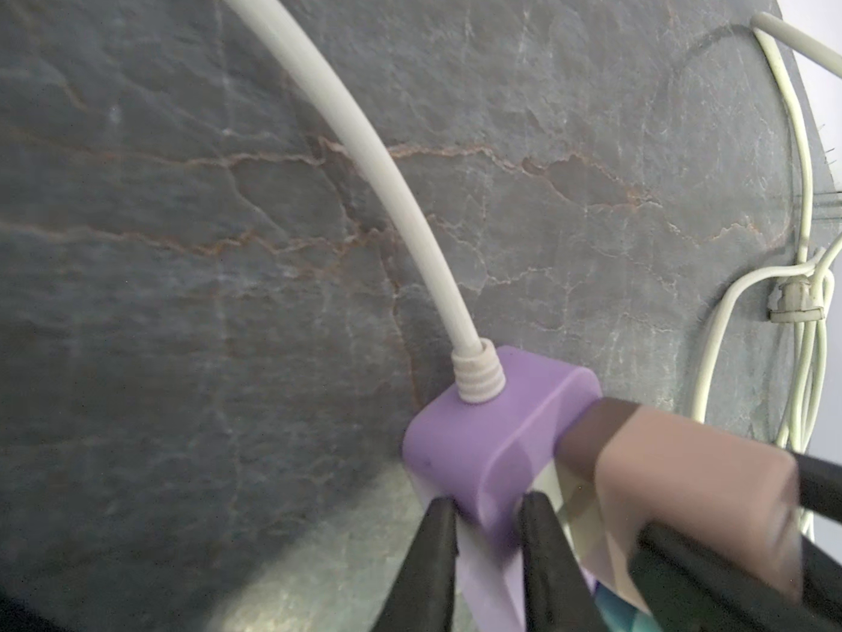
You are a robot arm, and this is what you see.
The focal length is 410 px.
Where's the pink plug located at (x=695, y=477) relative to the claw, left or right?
right
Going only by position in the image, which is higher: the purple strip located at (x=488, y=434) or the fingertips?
The purple strip located at (x=488, y=434).
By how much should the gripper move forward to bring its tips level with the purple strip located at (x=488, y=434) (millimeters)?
Approximately 9 mm.
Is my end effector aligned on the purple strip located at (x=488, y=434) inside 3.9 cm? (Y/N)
Y.
